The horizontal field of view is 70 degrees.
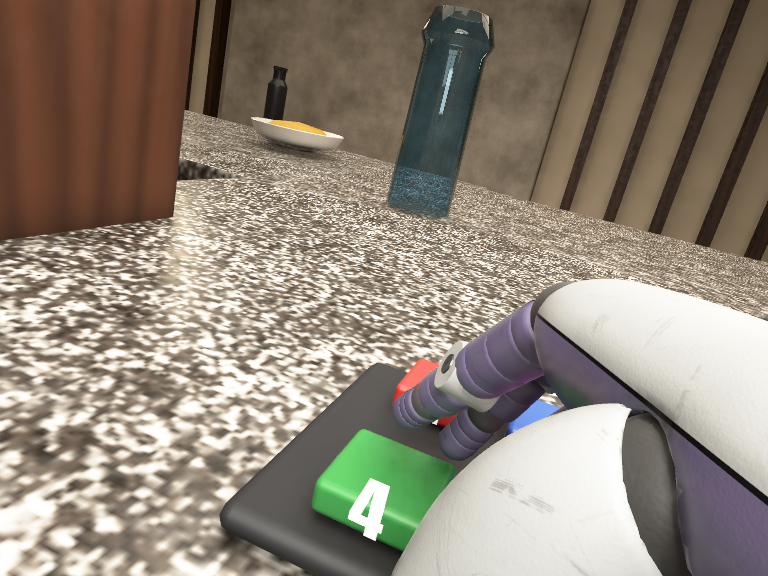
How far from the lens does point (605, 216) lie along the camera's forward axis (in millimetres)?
3802

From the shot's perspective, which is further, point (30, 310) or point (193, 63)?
point (193, 63)

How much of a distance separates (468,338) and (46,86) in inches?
14.99

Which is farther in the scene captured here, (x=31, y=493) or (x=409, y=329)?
(x=409, y=329)

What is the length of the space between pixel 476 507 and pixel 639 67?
4212mm

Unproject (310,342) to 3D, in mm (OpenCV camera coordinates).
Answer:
(-50, 37, 370)

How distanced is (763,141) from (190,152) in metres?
3.725

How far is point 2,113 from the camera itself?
1.291 feet

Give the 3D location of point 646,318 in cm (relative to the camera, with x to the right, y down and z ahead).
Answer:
(4.4, 0.5, 9.2)

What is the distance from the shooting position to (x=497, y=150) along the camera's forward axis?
153.77 inches

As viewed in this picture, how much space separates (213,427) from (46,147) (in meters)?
0.312

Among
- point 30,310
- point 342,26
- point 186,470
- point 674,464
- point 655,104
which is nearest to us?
point 674,464

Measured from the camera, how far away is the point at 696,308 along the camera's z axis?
0.089m

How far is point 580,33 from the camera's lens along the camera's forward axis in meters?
3.635

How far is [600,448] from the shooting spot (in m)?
0.075

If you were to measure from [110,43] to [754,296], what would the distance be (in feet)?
3.345

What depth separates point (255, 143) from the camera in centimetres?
163.1

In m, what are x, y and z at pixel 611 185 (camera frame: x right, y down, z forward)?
(1.599, -0.720, 3.848)

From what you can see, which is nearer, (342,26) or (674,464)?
(674,464)

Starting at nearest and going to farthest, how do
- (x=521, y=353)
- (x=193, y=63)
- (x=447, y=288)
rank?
1. (x=521, y=353)
2. (x=447, y=288)
3. (x=193, y=63)

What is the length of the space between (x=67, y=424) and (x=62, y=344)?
0.077m

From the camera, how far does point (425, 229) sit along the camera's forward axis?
86.0 cm

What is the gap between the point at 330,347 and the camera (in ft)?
1.213
